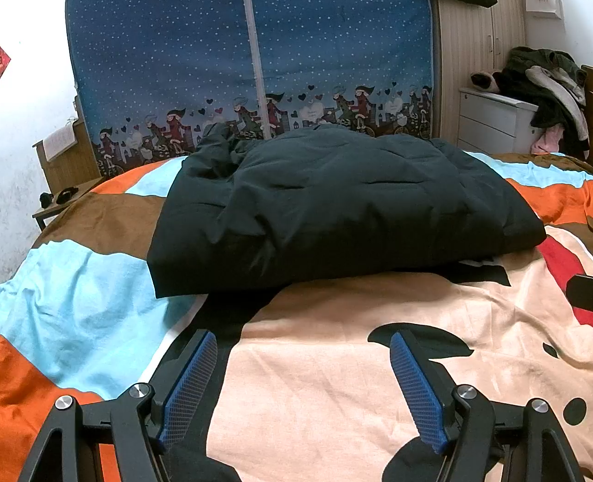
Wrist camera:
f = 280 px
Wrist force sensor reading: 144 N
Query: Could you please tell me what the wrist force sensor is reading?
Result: The wrist force sensor reads 144 N.
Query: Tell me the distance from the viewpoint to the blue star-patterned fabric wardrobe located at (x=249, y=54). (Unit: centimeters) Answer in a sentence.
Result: The scene depth at the blue star-patterned fabric wardrobe located at (x=249, y=54) is 85.4cm.
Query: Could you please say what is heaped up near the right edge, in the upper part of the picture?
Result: A pile of clothes
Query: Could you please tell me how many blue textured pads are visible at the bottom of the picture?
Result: There are two blue textured pads.
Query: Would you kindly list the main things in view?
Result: Black folded garment or quilt, colourful bedspread, blue starry fabric, wooden wardrobe, white cabinet, pile of clothes, gripper fingers
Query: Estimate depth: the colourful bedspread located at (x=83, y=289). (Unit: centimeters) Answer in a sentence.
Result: In camera coordinates, the colourful bedspread located at (x=83, y=289) has a depth of 30.1cm.
